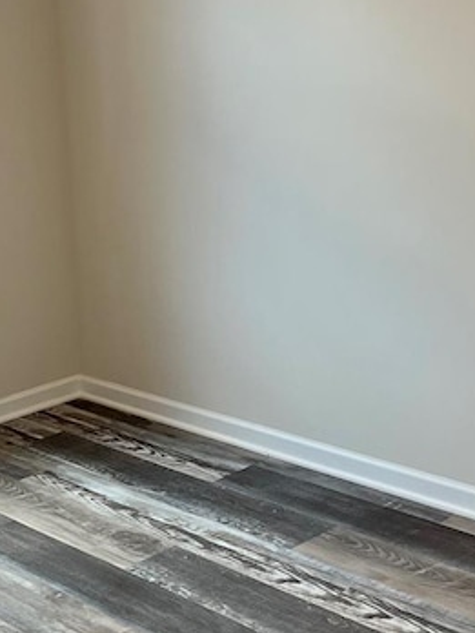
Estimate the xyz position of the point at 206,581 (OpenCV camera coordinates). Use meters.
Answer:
(-0.08, 0.65, 2.80)

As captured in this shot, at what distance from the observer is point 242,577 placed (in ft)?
9.22

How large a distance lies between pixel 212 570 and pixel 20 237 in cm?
159

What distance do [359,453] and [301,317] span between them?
437mm

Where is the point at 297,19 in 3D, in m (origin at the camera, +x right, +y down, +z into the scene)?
(0.16, -0.81, 3.25)

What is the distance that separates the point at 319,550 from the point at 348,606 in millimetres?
297

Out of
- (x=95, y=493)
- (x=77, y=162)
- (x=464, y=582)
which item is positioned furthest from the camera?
(x=77, y=162)

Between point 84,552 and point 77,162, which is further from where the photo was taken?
point 77,162

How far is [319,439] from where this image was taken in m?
3.49

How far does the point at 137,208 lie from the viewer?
3852 millimetres

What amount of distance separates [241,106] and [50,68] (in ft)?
2.84

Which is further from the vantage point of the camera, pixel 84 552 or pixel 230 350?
pixel 230 350

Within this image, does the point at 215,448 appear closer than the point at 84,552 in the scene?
No

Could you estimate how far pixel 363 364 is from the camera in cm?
333

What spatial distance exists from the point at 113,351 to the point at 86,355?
0.54 ft

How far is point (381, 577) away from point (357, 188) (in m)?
1.06

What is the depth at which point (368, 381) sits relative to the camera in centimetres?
333

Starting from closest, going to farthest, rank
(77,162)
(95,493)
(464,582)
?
(464,582) < (95,493) < (77,162)

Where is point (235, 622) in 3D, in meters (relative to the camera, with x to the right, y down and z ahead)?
(0.00, 0.70, 2.60)

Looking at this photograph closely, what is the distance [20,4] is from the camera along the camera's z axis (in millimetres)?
3847

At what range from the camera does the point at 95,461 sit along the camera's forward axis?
11.8 ft

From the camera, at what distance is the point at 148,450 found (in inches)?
144

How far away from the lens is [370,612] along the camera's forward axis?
104 inches
